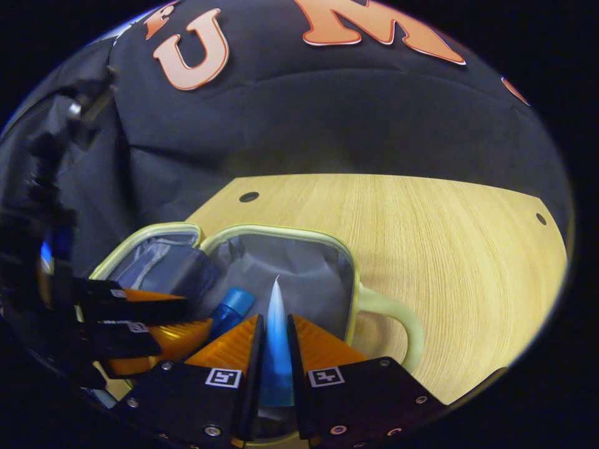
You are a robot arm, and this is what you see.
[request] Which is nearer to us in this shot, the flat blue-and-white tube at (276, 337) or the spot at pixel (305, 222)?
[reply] Closer: the flat blue-and-white tube at (276, 337)
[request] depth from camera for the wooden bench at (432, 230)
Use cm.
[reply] The camera is 31.2 cm from the wooden bench at (432, 230).
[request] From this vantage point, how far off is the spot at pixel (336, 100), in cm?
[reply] Roughly 35.0 cm from the viewpoint.
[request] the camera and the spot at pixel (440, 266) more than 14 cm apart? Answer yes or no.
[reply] yes
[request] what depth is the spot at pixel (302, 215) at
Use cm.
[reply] About 41.8 cm.
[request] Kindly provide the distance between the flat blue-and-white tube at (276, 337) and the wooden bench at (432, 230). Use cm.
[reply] They're about 33.5 cm apart.
